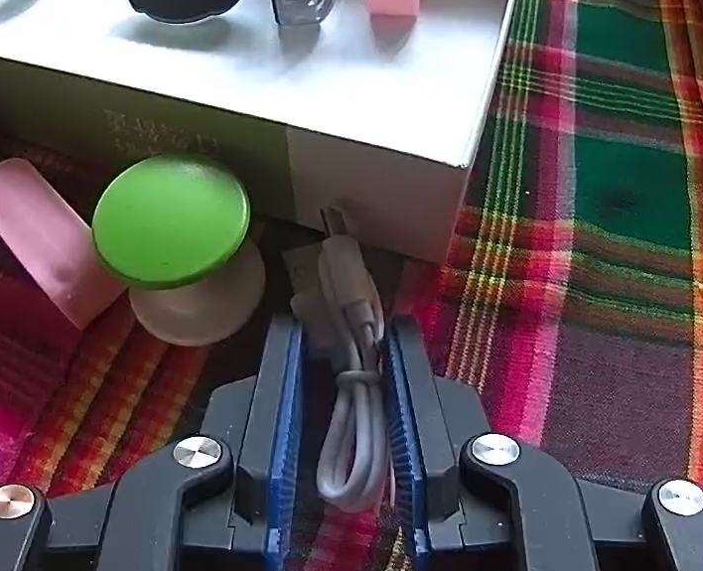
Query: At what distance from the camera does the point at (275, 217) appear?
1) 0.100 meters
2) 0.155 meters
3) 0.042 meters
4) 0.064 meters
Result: 2
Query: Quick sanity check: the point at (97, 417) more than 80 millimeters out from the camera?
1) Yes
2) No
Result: 1
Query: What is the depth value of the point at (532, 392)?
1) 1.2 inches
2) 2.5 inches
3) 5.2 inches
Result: 3
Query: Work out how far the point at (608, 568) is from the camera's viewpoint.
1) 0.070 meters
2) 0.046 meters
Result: 1
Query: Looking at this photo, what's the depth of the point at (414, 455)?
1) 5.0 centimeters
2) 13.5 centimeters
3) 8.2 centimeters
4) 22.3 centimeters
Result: 3
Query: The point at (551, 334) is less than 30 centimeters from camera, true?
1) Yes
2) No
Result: 1
